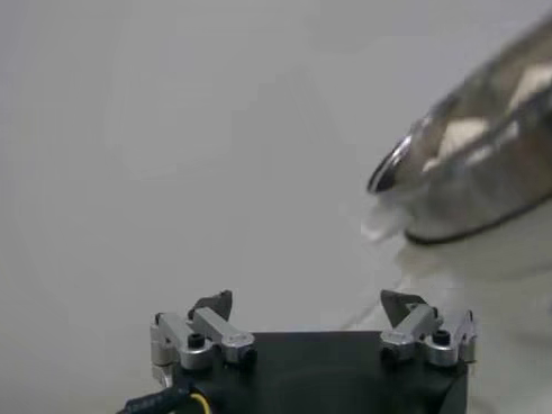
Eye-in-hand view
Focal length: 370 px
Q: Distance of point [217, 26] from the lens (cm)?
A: 66.2
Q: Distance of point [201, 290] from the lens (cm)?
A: 69.1
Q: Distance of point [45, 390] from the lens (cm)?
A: 69.6
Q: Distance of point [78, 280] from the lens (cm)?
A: 68.5
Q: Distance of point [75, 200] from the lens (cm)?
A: 67.6
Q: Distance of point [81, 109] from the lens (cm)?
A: 66.5
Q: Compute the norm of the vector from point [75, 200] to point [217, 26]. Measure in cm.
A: 40.3
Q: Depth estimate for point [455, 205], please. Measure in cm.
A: 30.5
